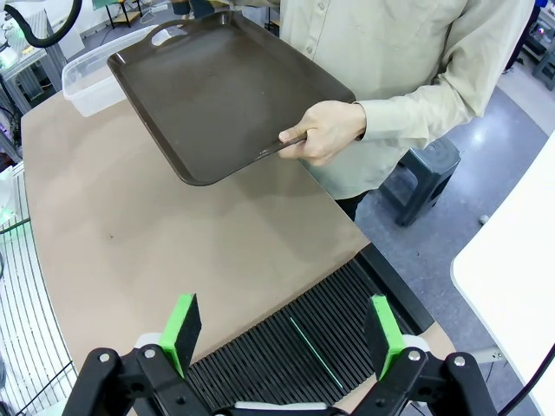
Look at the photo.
distance camera pixel x=223, y=268
Options: 539 mm | 254 mm
539 mm
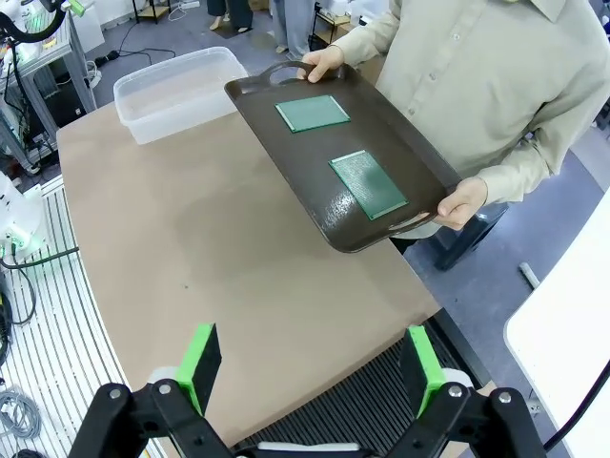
distance camera pixel x=251, y=57
Options: 2226 mm | 1267 mm | 6870 mm | 3911 mm
2226 mm
